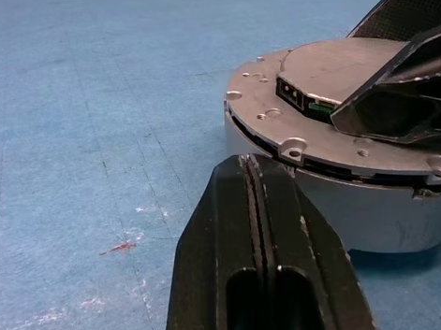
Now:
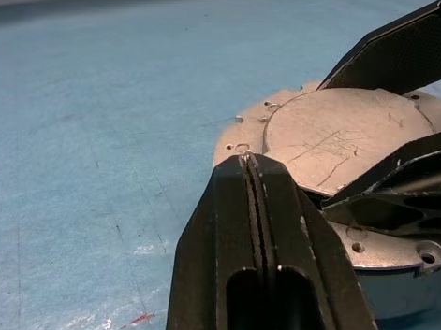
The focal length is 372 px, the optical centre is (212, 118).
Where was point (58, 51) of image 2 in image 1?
[54, 0]
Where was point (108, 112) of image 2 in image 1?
[101, 58]
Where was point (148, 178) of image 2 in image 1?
[138, 120]
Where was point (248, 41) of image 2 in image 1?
[250, 1]
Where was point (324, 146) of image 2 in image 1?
moved
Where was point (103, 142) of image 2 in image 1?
[94, 85]
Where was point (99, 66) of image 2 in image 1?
[96, 16]
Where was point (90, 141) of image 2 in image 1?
[81, 83]
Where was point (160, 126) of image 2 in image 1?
[154, 73]
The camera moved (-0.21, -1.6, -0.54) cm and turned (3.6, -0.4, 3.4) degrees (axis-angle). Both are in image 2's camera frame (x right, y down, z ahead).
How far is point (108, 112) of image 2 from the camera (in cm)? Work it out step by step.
Same point in image 1: (101, 58)
Lens distortion: small
With the camera's turn undone = (101, 58) rotated by (-3.6, 0.4, -3.4) degrees = (102, 88)
Shift in y = 88 - 112 = -24 px
Pixels from centre = 88 - 118 = -30 px
Depth = (focal length × move down - pixels from centre × move ahead) / shift = (372 × (-1.6) - (-30) × (-0.54)) / (-24) = (-595.2 - 16.2) / (-24) = -611.4 / (-24) = 25.5 cm
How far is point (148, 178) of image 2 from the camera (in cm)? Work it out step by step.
Same point in image 1: (138, 120)
Lens distortion: small
With the camera's turn undone = (138, 120) rotated by (-3.6, 0.4, -3.4) degrees = (141, 148)
Shift in y = 148 - 178 = -30 px
Pixels from centre = 148 - 118 = 30 px
Depth = (focal length × move down - pixels from centre × move ahead) / shift = (372 × (-1.6) - 30 × (-0.54)) / (-30) = (-595.2 - (-16.2)) / (-30) = -579 / (-30) = 19.3 cm
